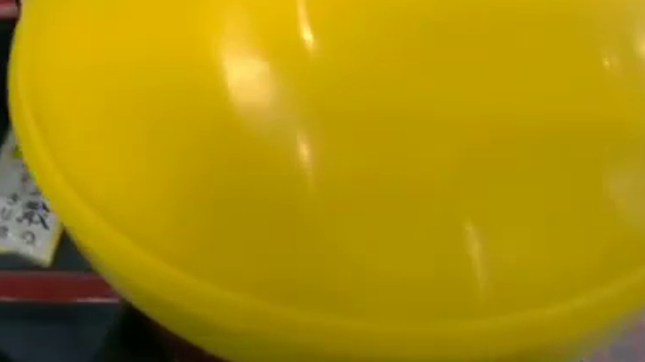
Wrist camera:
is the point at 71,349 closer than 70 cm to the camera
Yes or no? No.
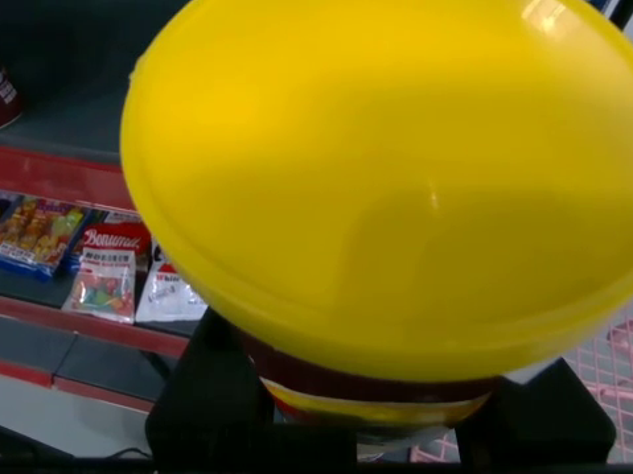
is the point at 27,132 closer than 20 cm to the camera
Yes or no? No.
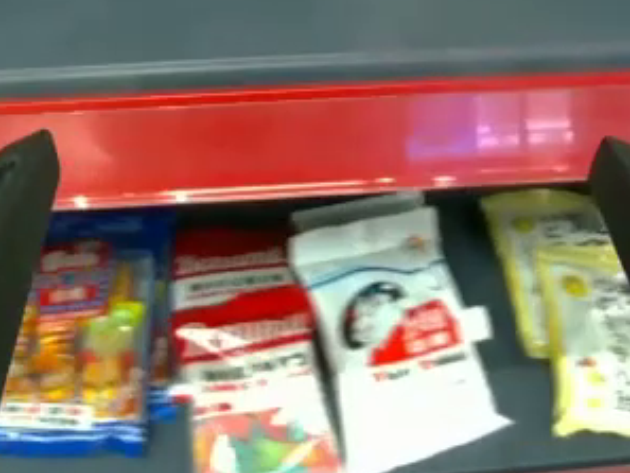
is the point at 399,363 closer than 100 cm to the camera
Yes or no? Yes.
